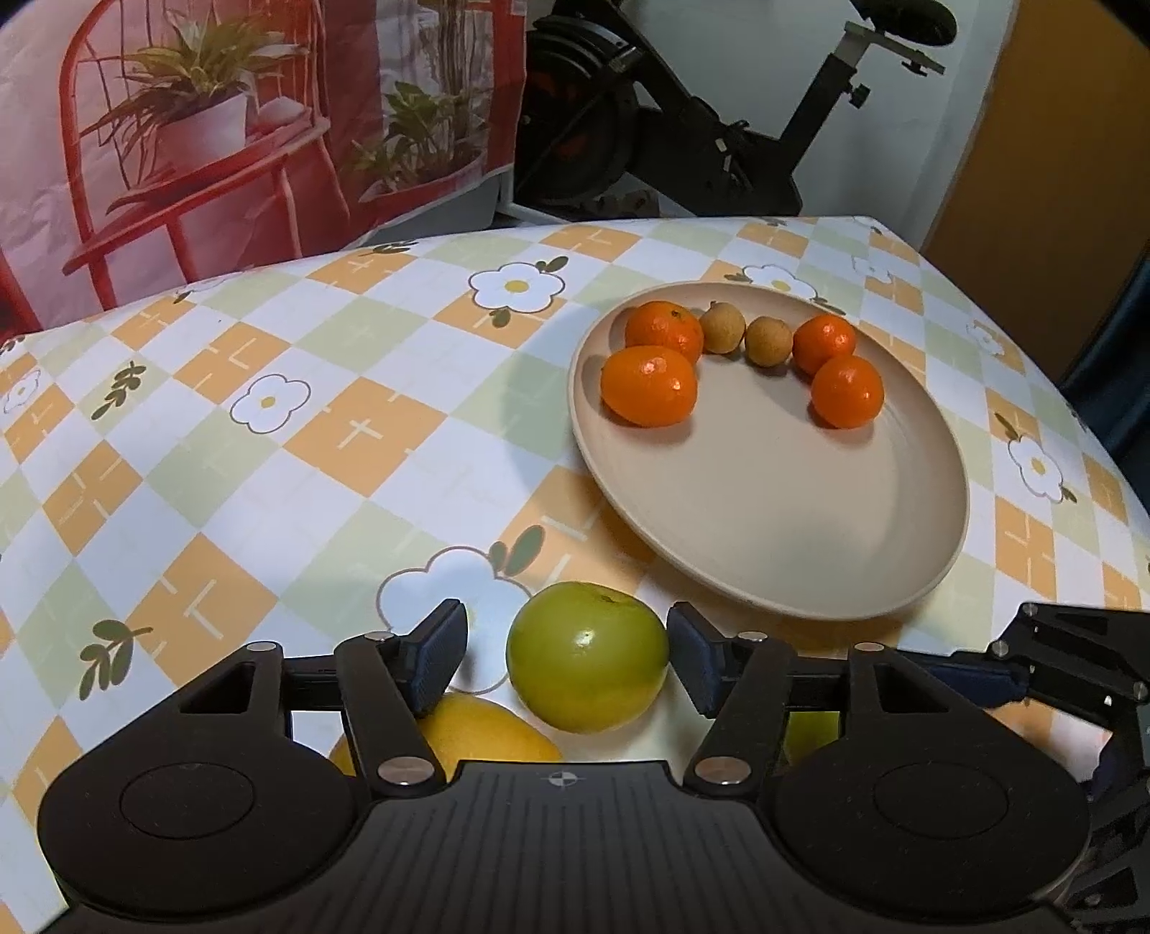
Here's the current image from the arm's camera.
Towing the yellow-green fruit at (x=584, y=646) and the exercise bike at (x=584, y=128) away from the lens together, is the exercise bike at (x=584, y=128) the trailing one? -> no
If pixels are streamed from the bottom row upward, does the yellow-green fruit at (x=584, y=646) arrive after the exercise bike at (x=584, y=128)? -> no
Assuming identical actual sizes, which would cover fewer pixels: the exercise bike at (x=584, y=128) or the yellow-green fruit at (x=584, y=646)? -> the exercise bike
